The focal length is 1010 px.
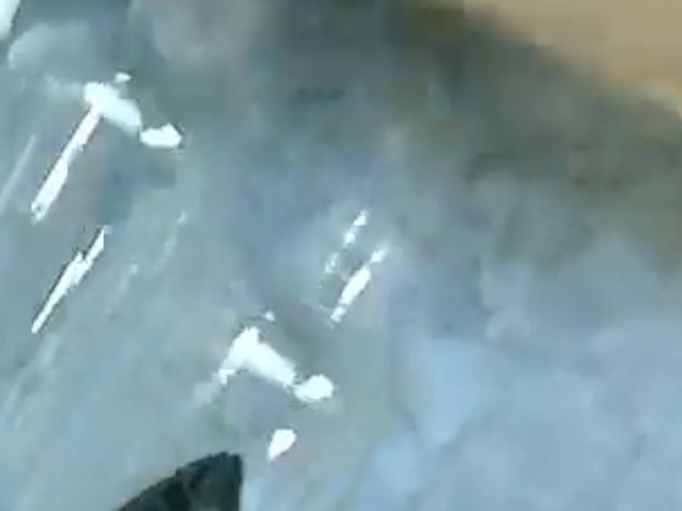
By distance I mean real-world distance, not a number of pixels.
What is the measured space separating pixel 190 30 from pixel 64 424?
0.078 metres

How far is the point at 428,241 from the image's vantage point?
0.603ft

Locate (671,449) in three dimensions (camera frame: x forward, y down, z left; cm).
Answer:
(19.1, 3.7, -6.3)

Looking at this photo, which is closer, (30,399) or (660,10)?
(660,10)

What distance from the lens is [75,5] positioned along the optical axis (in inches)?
6.99

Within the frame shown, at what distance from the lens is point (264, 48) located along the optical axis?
0.178m

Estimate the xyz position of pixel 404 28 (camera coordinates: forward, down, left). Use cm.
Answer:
(17.6, -3.9, -1.1)

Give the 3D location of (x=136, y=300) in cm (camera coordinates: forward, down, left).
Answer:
(18.9, 0.8, 3.8)

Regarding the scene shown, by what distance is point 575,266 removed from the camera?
0.183 meters

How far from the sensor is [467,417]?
0.627ft

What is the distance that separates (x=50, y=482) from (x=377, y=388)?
0.220 ft

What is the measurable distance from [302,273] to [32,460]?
65 mm

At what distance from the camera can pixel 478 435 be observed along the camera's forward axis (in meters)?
0.192

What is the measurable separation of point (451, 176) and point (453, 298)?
2.2 centimetres

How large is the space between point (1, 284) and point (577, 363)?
10.8 centimetres

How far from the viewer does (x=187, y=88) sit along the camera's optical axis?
180 mm

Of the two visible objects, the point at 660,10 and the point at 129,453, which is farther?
the point at 129,453

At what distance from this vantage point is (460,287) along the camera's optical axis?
0.608 feet

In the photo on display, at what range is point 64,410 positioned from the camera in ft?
0.637

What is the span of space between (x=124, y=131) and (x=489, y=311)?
0.074 meters

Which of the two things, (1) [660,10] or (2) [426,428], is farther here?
(2) [426,428]
